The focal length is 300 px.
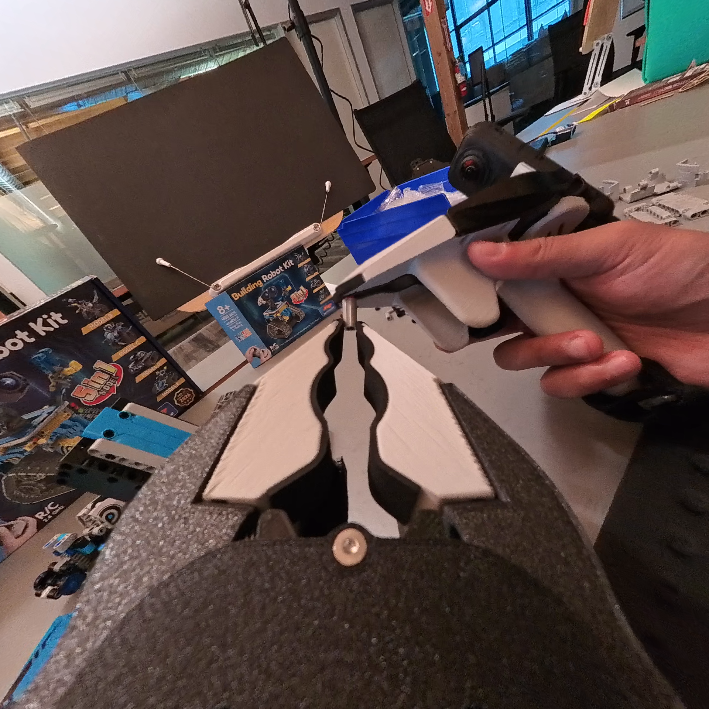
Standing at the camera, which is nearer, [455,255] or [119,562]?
[119,562]

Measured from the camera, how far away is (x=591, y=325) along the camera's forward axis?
0.515 ft

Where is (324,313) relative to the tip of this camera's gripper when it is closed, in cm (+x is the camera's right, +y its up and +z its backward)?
(-5.5, 5.9, -38.2)

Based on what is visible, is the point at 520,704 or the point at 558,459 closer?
the point at 520,704

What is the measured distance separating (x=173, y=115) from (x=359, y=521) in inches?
23.99

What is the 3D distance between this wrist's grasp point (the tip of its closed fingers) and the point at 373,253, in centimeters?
53.7

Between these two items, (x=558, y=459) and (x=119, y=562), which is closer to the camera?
(x=119, y=562)

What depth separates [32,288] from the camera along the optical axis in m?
2.771

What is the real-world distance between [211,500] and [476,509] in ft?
0.182

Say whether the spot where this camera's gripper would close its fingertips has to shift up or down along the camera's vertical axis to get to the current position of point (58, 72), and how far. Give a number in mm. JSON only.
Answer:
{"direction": "up", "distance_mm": 2402}

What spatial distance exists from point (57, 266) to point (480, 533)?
13.958 feet

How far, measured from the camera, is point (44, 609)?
0.906ft

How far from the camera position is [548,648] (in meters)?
0.041

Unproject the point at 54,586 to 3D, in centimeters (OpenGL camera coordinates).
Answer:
(-25.6, -19.9, -25.5)

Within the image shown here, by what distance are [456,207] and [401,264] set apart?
1.54 inches

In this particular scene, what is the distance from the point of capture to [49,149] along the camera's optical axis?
41.2cm

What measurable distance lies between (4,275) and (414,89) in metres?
3.667

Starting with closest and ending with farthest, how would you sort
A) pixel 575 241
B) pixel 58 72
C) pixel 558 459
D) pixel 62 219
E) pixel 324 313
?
1. pixel 575 241
2. pixel 558 459
3. pixel 324 313
4. pixel 58 72
5. pixel 62 219

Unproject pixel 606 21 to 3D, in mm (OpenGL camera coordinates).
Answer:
(888, 1173, -1048)

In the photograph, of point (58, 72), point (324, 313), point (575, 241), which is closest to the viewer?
point (575, 241)

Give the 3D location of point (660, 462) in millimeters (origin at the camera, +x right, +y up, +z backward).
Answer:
(156, -55, -152)

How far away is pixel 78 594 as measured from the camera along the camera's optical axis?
274mm

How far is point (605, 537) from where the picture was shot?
142 mm

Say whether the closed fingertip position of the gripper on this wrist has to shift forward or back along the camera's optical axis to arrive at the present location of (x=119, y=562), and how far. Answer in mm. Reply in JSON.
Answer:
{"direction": "back", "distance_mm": 100}

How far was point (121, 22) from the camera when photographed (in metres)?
2.685

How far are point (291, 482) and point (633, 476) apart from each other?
18.7cm

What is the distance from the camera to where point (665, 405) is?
0.149 meters
